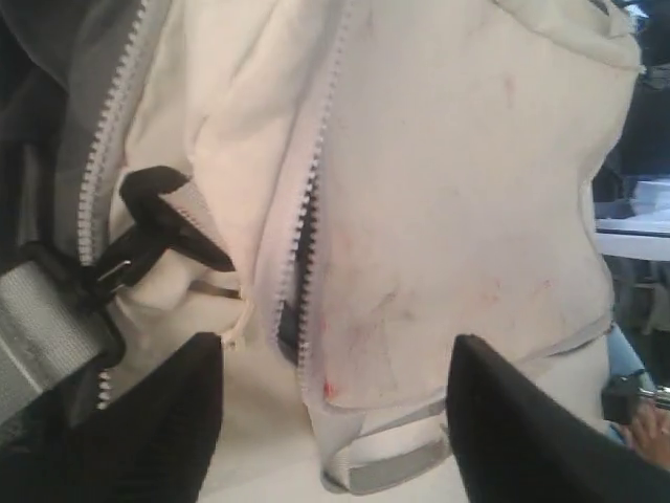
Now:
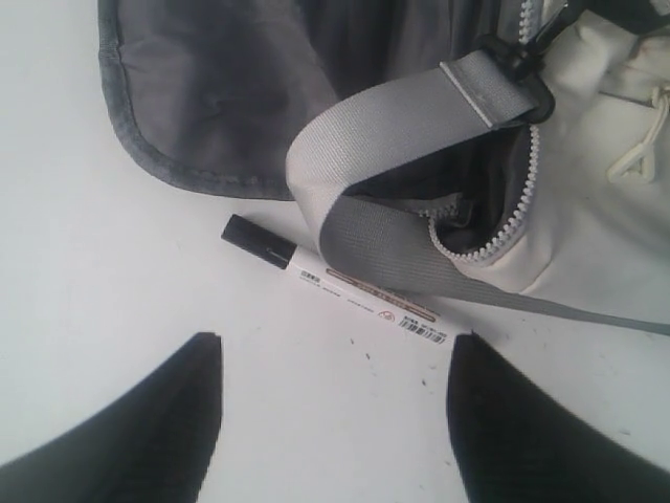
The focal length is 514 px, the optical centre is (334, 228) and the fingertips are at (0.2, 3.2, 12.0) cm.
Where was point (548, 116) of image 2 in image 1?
[120, 359]
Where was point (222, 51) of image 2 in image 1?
out of view
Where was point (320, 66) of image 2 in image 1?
out of view
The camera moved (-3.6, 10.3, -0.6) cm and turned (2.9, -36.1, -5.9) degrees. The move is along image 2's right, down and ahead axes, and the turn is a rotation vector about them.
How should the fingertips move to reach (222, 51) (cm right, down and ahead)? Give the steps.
Same point in image 1: out of view, so can't triangulate
Depth ≈ 24.1 cm
Right of the camera = (x − centre x) × depth ÷ focal length = (222 − 334) × 24.1 ÷ 514 = -5.3 cm
Down from the camera = (y − centre y) × depth ÷ focal length = (51 − 228) × 24.1 ÷ 514 = -8.3 cm
From the fingertips = (right, down, depth) − fingertips = (-5.3, -8.3, 24.1) − (0.2, 3.2, 12.0) = (-5.5, -11.5, 12.1) cm
Between the fingers? no
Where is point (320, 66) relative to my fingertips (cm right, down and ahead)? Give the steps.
Same point in image 1: out of view, so can't triangulate
Depth ≈ 24.2 cm
Right of the camera = (x − centre x) × depth ÷ focal length = (320 − 334) × 24.2 ÷ 514 = -0.7 cm
Down from the camera = (y − centre y) × depth ÷ focal length = (66 − 228) × 24.2 ÷ 514 = -7.6 cm
From the fingertips = (right, down, depth) − fingertips = (-0.7, -7.6, 24.2) − (0.2, 3.2, 12.0) = (-0.9, -10.8, 12.2) cm
Between the fingers? no
